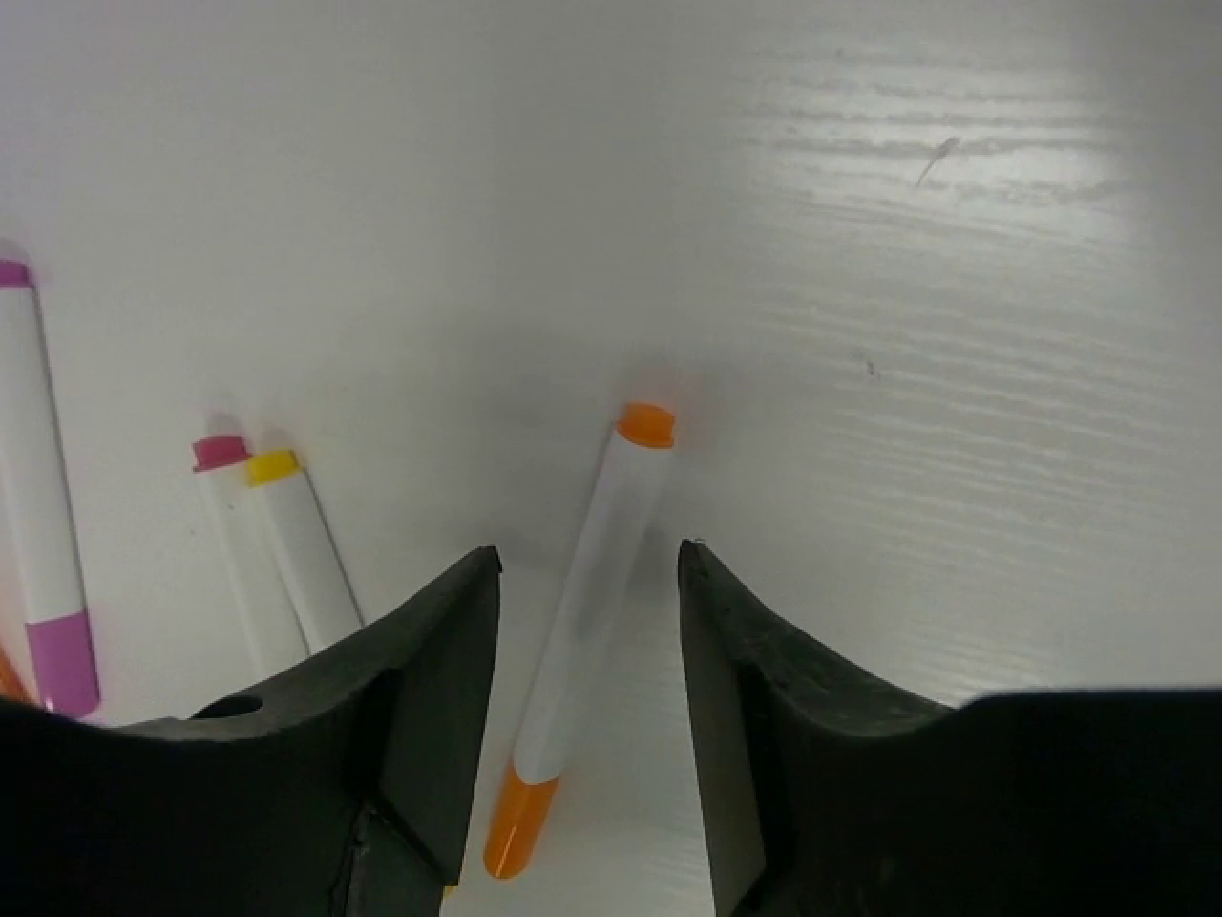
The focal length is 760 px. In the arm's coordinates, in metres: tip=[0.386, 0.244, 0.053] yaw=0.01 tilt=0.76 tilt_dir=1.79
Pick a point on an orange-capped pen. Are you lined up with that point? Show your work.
Orange-capped pen: pixel (583, 619)
Going straight down, the gripper lands at: (610, 537)
Offset right in the picture ≈ -0.007 m
Offset up in the picture ≈ -0.020 m
Picture right, in the arm's axes = (cos(yaw), sin(yaw)) = (cos(0.01), sin(0.01)) = (1.000, 0.010)
Picture up, in the arm's axes = (-sin(yaw), cos(yaw)) = (-0.010, 1.000)
Move = offset right · picture right + offset up · picture up = -0.007 · (1.000, 0.010) + (-0.020) · (-0.010, 1.000) = (-0.007, -0.020) m
Goal = tip + move = (0.386, 0.244) + (-0.007, -0.020) = (0.379, 0.224) m
Distance to move = √((-0.007)² + (-0.020)²) = 0.021 m
Lined up (within 0.02 m)? 0.021 ≥ 0.02, so no
